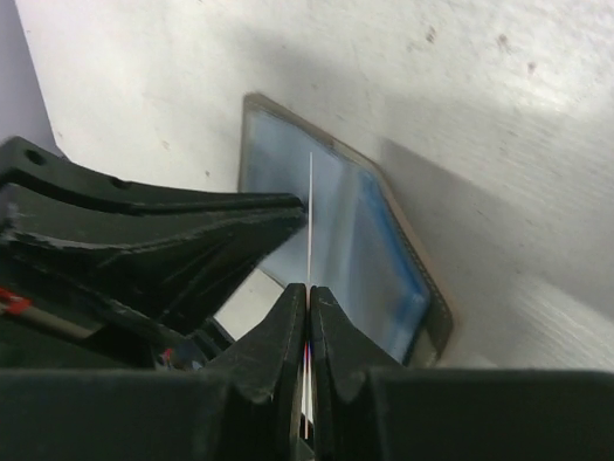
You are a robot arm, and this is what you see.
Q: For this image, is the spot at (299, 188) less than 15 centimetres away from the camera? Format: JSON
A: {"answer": false}
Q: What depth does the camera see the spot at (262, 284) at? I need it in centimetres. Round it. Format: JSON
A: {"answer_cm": 30}
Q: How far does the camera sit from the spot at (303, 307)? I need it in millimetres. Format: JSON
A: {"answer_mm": 119}
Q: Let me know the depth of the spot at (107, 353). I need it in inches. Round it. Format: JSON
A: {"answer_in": 7}
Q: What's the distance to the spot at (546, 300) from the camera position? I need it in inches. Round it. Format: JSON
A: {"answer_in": 6}
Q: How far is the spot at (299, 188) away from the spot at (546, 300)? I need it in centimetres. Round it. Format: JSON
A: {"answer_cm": 12}
